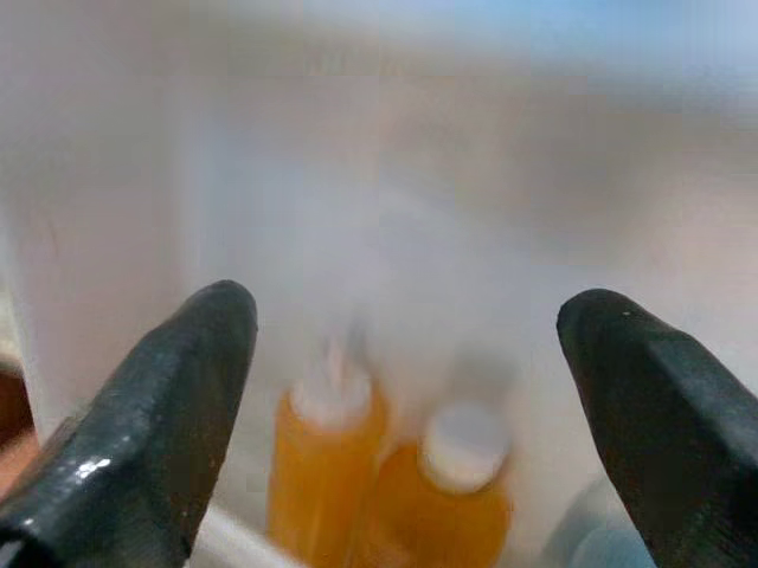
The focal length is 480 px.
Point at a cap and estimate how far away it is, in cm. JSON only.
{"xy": [329, 399], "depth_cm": 20.9}
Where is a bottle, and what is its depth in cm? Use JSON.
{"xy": [411, 499], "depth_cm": 19.4}
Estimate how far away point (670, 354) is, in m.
0.07
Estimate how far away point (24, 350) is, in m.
0.22
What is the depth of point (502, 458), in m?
0.19
